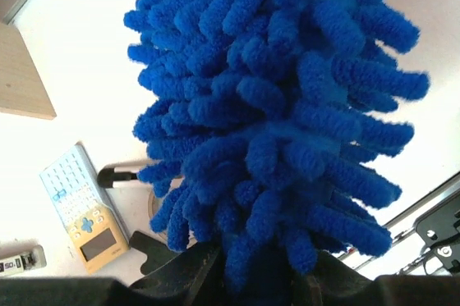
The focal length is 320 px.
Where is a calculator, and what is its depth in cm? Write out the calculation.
Position in the image: (84, 207)
Edges: (59, 159), (111, 260)
Size in the image = sqrt((111 - 59)^2 + (260 - 159)^2) = 114 px
Real size ≈ 15.7 cm
Depth = focal length * real size / size in the image = 320 * 15.7 / 114 = 44.1 cm
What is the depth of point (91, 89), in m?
0.43
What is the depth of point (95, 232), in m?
0.43
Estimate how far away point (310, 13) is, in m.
0.09
